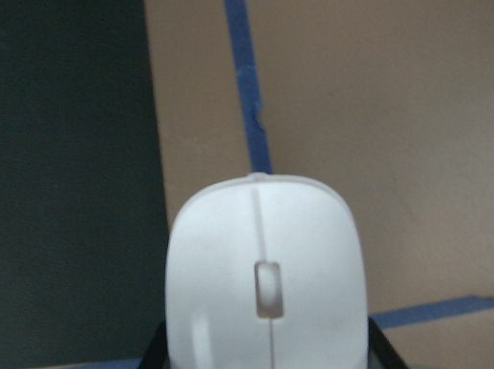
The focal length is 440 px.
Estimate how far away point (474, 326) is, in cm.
23.7
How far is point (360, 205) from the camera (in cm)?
22.2
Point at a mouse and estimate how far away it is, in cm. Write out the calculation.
Position in the image: (265, 286)
Edge pixels: (165, 291), (365, 291)
Span in pixels = 365 - 165 = 200 px
Physical span ≈ 5.7 cm
Distance from the camera = focal length × physical span / span in pixels = 440 × 5.7 / 200 = 12.5 cm
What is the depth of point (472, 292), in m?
0.234
